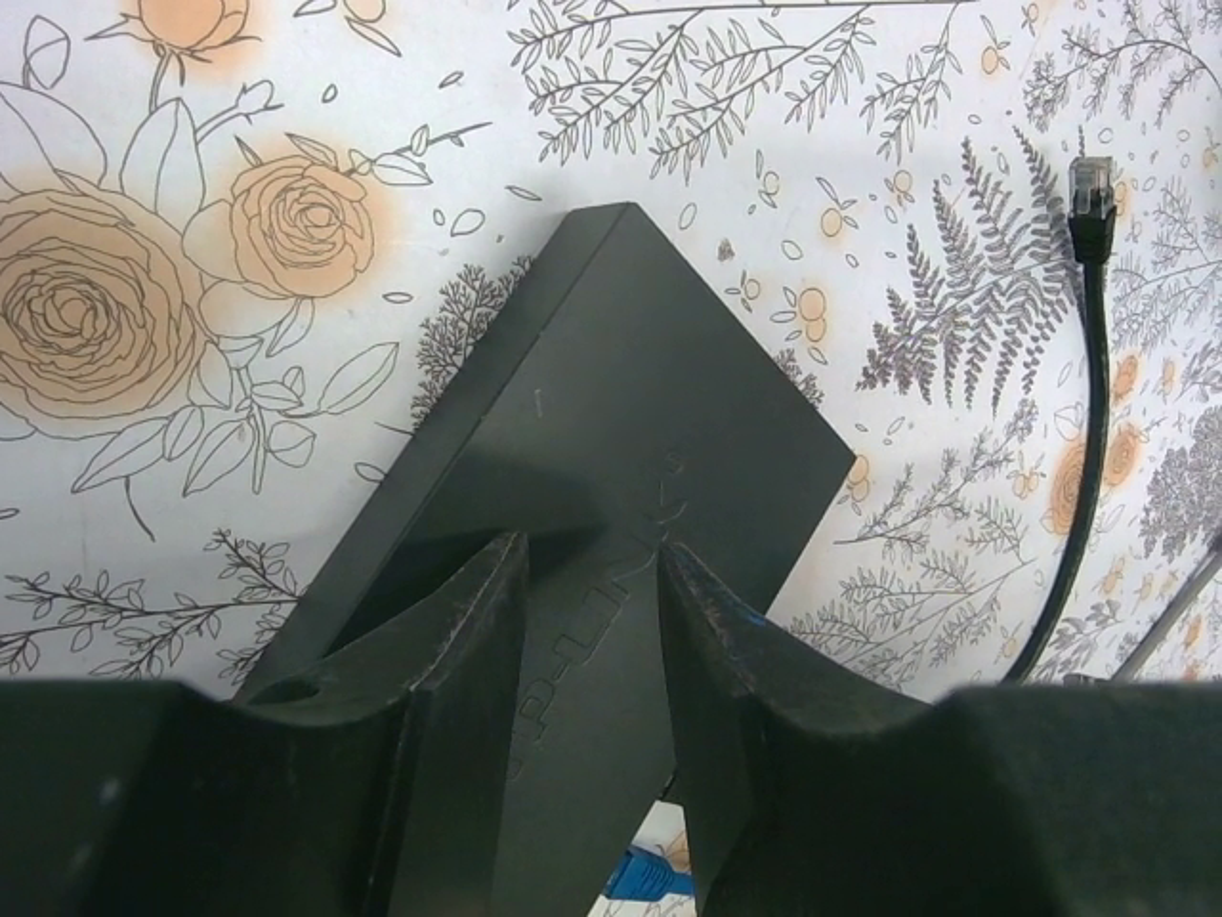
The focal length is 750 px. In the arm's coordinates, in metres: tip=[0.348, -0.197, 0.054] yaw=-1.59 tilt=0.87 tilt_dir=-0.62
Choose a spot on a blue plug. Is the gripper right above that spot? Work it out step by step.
Blue plug: pixel (642, 877)
Spot straight below the gripper: (561, 542)
Error right in the image ≈ 0.033 m
Error up in the image ≈ -0.105 m
Image right, in the arm's axes = (cos(yaw), sin(yaw)) = (cos(-1.59), sin(-1.59)) = (-0.019, -1.000)
Image up, in the arm's axes = (-sin(yaw), cos(yaw)) = (1.000, -0.019)
Move = error right × image right + error up × image up = 0.033 × (-0.019, -1.000) + (-0.105) × (1.000, -0.019) = (-0.106, -0.031) m
Target = tip + move = (0.348, -0.197) + (-0.106, -0.031) = (0.242, -0.228) m
Distance to move = √((-0.106)² + (-0.031)²) = 0.110 m
Lined up (within 0.02 m)? 0.110 ≥ 0.02, so no
